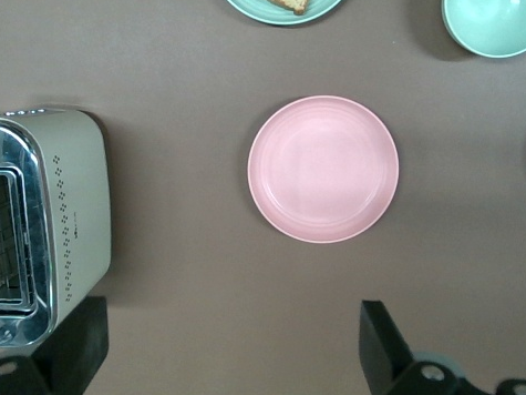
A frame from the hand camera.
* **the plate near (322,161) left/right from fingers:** 9.3 centimeters right.
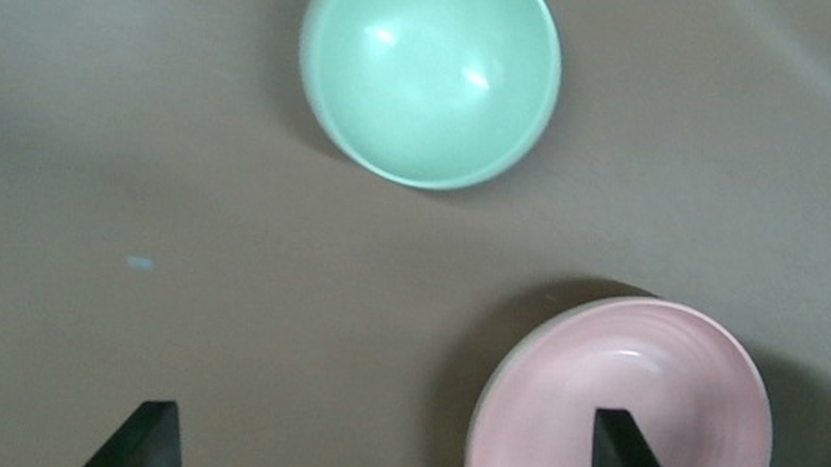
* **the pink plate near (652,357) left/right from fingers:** 15.0 centimeters right.
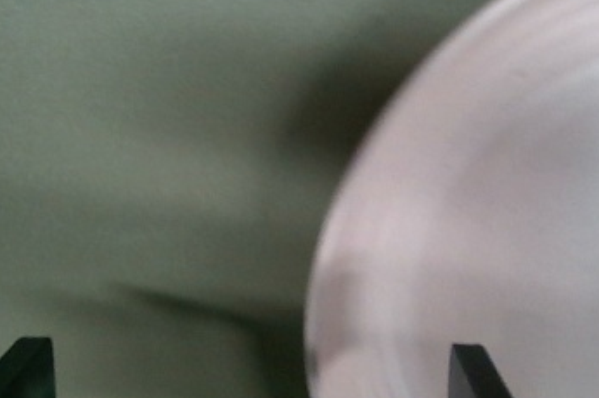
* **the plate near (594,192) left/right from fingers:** 8.8 centimeters right.
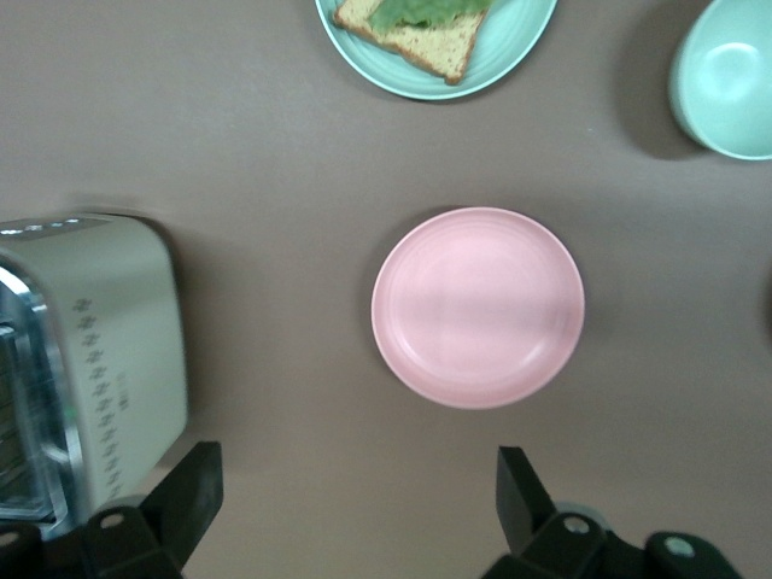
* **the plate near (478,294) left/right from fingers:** 9.6 centimeters right.
